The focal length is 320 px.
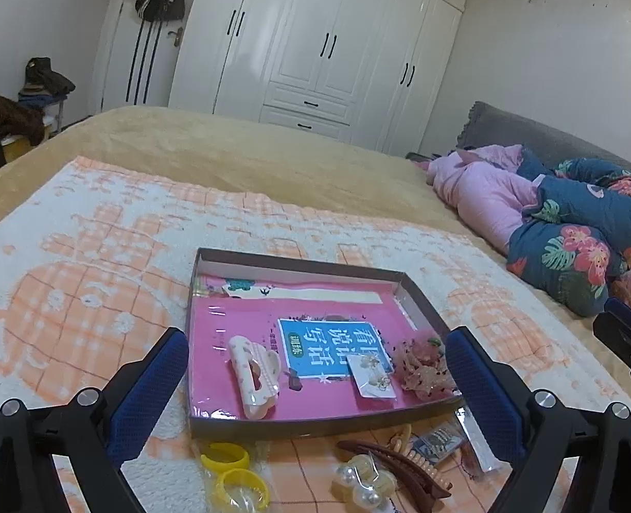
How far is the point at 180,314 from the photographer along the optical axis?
31.3cm

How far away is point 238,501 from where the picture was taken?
0.15 m

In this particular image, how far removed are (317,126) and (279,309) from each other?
2.55m

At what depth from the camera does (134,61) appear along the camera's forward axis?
2.28 metres

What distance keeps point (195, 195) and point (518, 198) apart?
0.94 meters

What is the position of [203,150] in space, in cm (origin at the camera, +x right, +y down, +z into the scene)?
(-33.5, -31.2, 86.5)

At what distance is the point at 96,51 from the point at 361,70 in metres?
2.62

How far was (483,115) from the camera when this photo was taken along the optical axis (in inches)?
75.29

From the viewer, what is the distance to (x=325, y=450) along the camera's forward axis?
23.1cm

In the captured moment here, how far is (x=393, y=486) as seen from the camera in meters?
0.18

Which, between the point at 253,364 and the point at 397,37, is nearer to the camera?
the point at 253,364

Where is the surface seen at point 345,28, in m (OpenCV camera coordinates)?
(0.258, -1.927, 2.179)

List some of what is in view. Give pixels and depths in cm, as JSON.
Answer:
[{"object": "blanket", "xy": [58, 288], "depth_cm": 26.6}, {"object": "brown hair clip", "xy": [398, 465], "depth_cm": 20.6}, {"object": "shallow box", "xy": [300, 424], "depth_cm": 21.5}, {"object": "pink scrunchie", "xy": [421, 365], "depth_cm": 31.1}, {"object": "small earring card", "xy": [375, 380], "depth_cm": 29.7}, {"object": "pearl clip", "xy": [365, 483], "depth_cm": 18.2}]

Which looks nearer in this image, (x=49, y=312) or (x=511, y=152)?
(x=49, y=312)

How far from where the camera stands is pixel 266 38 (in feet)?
6.90

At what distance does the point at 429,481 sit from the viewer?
0.19 m

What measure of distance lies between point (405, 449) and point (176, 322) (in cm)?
25.3

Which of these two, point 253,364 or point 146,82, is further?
point 146,82
